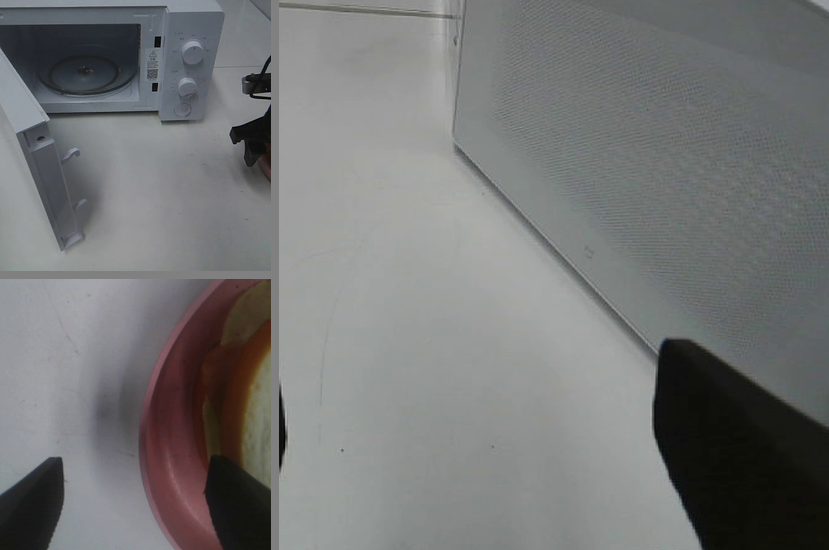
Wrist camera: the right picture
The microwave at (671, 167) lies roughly 249 millimetres from the fingertips.
